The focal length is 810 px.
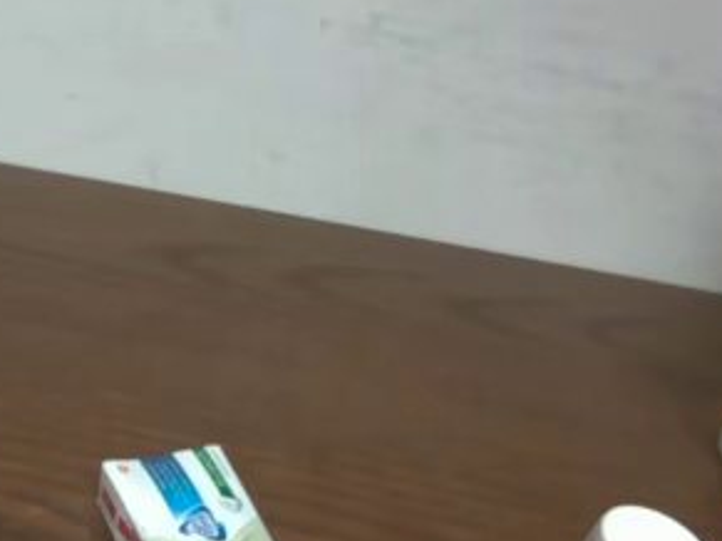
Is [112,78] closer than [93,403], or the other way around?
[93,403]

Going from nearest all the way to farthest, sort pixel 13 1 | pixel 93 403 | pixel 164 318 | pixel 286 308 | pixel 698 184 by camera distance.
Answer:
pixel 93 403, pixel 164 318, pixel 286 308, pixel 13 1, pixel 698 184

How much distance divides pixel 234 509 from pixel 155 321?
0.618 feet

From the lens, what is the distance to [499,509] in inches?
15.16

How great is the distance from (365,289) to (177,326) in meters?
0.15

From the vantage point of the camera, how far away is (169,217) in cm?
57.8

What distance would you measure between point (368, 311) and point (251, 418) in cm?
14.8

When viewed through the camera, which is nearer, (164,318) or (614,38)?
(164,318)

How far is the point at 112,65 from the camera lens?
22.12 inches

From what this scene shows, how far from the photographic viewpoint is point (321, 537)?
338 millimetres

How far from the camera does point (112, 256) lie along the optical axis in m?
0.51

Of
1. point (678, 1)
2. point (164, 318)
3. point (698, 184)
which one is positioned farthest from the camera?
point (698, 184)

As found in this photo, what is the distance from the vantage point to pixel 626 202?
2.115 feet

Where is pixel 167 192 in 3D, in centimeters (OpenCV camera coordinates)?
(-14.9, -6.0, 61.0)

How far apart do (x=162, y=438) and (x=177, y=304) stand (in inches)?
4.95

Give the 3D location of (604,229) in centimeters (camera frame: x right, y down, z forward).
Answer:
(18.3, -3.0, 65.3)

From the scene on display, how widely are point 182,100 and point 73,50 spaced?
0.271 ft

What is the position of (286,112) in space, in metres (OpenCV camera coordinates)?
(-0.056, -0.112, 0.589)

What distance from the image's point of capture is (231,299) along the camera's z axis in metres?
0.50

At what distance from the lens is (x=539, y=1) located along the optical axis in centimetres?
57.0

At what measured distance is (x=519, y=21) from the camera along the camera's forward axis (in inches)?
22.61

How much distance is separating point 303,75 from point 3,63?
0.21m

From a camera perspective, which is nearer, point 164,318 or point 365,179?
point 164,318
